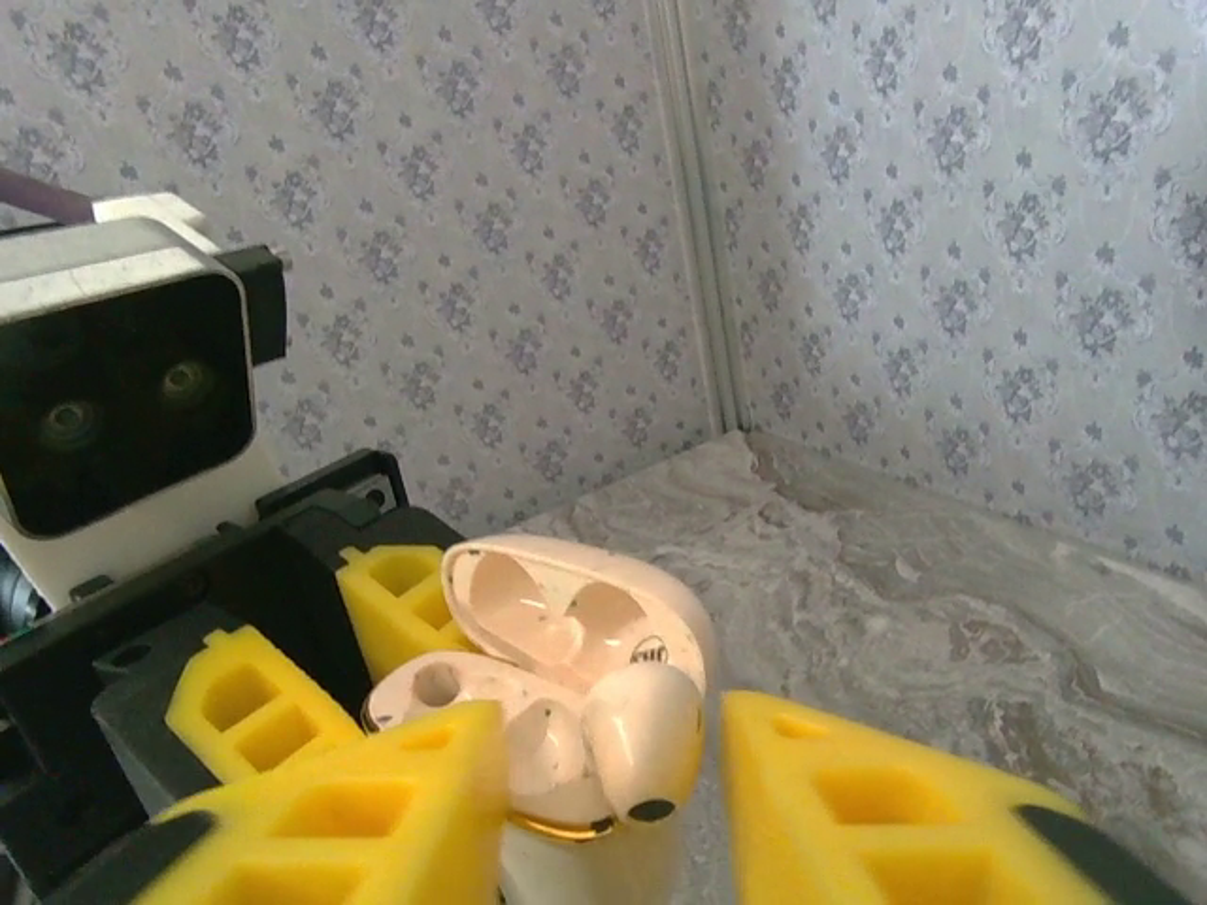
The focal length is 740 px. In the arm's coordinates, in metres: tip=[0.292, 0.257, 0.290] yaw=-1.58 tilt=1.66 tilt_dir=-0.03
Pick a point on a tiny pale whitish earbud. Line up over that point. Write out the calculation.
Tiny pale whitish earbud: at (644, 715)
Spot straight below the gripper: (614, 732)
Offset right in the picture: about 0.004 m
Offset up in the picture: about -0.005 m (measured parallel to the ground, though from here the point appears above the landing spot)
Picture right, in the arm's axes = (cos(yaw), sin(yaw)) = (cos(-1.58), sin(-1.58)) = (-0.009, -1.000)
Picture up, in the arm's axes = (-sin(yaw), cos(yaw)) = (1.000, -0.009)
Move = offset right * picture right + offset up * picture up = 0.004 * (-0.009, -1.000) + (-0.005) * (1.000, -0.009) = (-0.005, -0.004) m
Target = tip + move = (0.292, 0.257) + (-0.005, -0.004) = (0.287, 0.253) m
Length of the move = sqrt((-0.005)^2 + (-0.004)^2) = 0.006 m
Lined up before the move (within 0.02 m)? 0.006 < 0.02, so yes
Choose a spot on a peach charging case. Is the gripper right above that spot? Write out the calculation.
Peach charging case: at (579, 626)
Spot straight below the gripper: (614, 732)
Offset right in the picture: about -0.005 m
Offset up in the picture: about 0.024 m
Picture right, in the arm's axes = (cos(yaw), sin(yaw)) = (cos(-1.58), sin(-1.58)) = (-0.009, -1.000)
Picture up, in the arm's axes = (-sin(yaw), cos(yaw)) = (1.000, -0.009)
Move = offset right * picture right + offset up * picture up = -0.005 * (-0.009, -1.000) + 0.024 * (1.000, -0.009) = (0.024, 0.005) m
Target = tip + move = (0.292, 0.257) + (0.024, 0.005) = (0.316, 0.262) m
Length of the move = sqrt(0.024^2 + 0.005^2) = 0.025 m
Lined up (within 0.02 m)? 0.025 >= 0.02, so no
